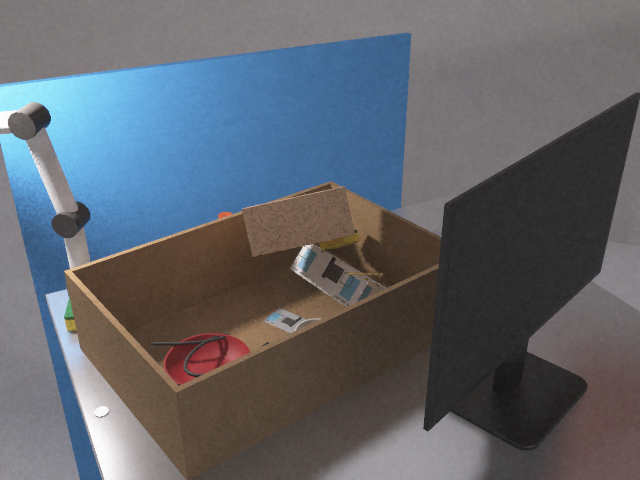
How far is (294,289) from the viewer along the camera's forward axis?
147.7cm

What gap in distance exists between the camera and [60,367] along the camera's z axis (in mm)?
1870

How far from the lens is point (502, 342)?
1.055 meters

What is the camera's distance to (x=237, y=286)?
58.40 inches

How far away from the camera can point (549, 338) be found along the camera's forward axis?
133.4cm

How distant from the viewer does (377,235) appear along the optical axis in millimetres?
1465

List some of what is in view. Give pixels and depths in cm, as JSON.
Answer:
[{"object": "box", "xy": [333, 276], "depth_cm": 138.0}]

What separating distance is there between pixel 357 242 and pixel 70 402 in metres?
0.970

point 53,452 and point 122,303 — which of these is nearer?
point 122,303

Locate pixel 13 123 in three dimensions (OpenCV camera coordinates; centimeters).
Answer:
(-55.2, -21.0, 127.0)

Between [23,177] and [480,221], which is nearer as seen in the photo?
[480,221]

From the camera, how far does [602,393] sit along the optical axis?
120.1 centimetres

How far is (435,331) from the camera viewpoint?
2.884 ft

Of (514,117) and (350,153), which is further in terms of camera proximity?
(514,117)

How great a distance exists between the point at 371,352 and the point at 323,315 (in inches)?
8.39

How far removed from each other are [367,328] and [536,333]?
38.1cm

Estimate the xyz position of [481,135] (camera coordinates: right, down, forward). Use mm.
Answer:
(816, -528, 3567)

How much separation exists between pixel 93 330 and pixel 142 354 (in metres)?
0.210
